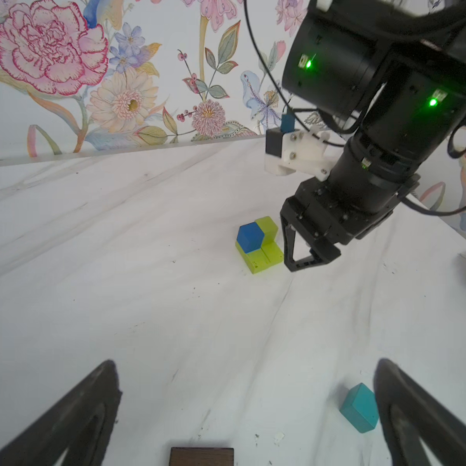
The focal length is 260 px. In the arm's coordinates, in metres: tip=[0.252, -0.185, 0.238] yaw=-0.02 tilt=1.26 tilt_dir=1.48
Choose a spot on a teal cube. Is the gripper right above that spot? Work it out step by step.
Teal cube: at (358, 410)
Going straight down, the gripper lands at: (195, 461)
Gap right in the picture ~ 0.168 m
Gap up in the picture ~ 0.039 m
Picture right, in the arm's axes = (cos(yaw), sin(yaw)) = (cos(-0.02), sin(-0.02)) = (1.000, -0.020)
Picture up, in the arm's axes = (-sin(yaw), cos(yaw)) = (0.020, 1.000)
Move = gap right * picture right + gap up * picture up = 0.168 * (1.000, -0.020) + 0.039 * (0.020, 1.000) = (0.169, 0.036) m
Goal = tip + move = (0.252, -0.185) + (0.169, 0.036) = (0.421, -0.149) m
Length of the move = sqrt(0.169**2 + 0.036**2) = 0.173 m
Lined up (within 0.02 m)? 0.173 >= 0.02, so no
